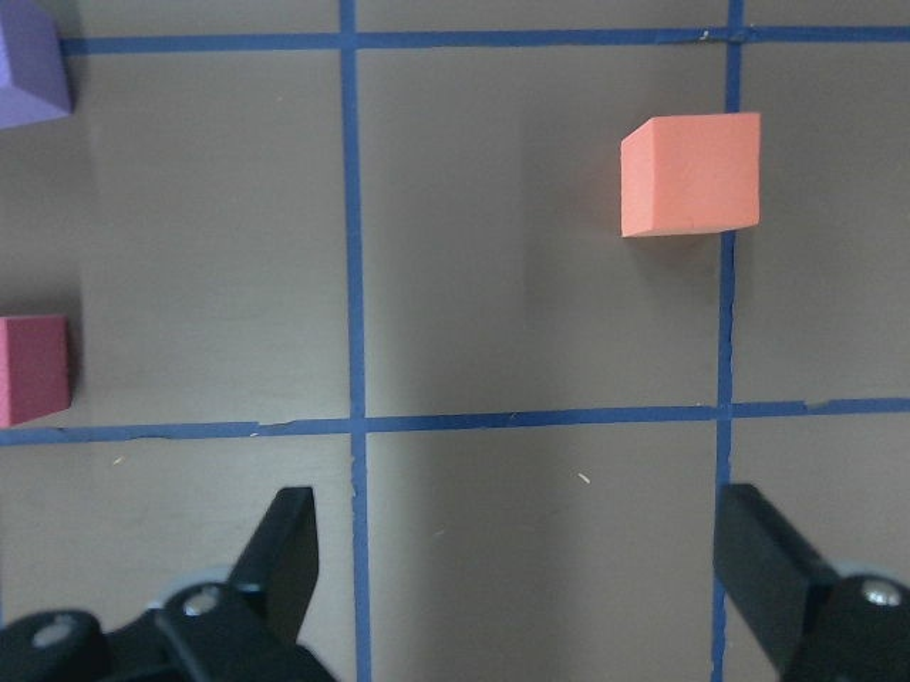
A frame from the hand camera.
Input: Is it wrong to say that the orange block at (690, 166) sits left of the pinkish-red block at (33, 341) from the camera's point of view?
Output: yes
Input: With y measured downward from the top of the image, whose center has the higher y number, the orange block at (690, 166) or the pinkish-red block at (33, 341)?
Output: the pinkish-red block
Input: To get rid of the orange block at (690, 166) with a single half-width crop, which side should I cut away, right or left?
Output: right
